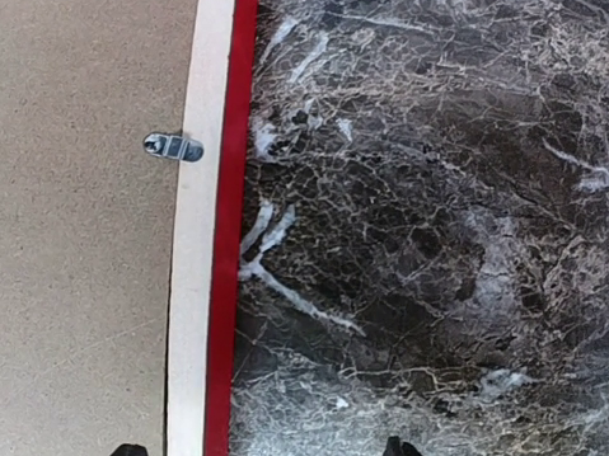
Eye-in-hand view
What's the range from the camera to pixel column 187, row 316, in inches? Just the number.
5.7
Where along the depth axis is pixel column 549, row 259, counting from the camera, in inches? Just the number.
5.0
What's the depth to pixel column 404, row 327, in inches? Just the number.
5.5
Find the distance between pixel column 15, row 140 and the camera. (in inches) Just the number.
5.8
